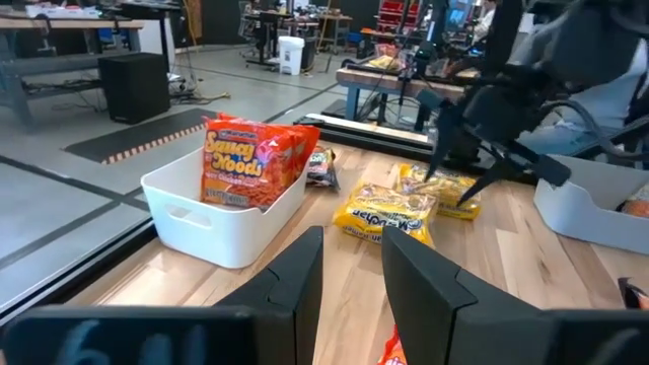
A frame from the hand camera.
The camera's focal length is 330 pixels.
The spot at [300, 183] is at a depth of 45.9 cm.
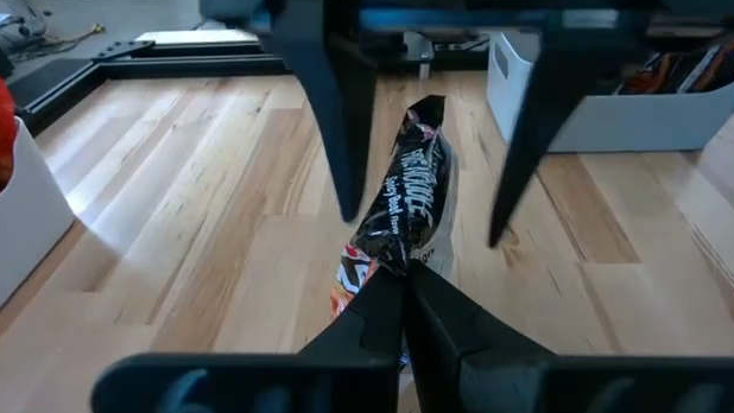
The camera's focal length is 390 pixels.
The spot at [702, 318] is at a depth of 21.6 cm.
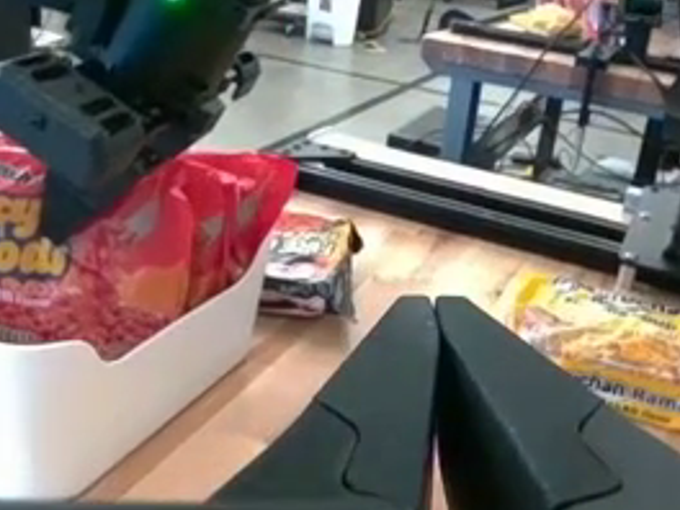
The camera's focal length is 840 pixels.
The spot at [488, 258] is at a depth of 66.1 cm.
